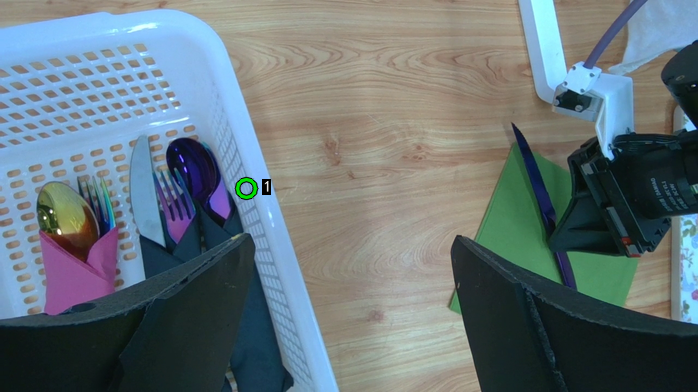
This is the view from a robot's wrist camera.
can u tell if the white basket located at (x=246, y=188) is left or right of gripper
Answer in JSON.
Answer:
{"value": "left"}
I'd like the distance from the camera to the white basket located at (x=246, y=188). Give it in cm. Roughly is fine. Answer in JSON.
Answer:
{"value_cm": 26}
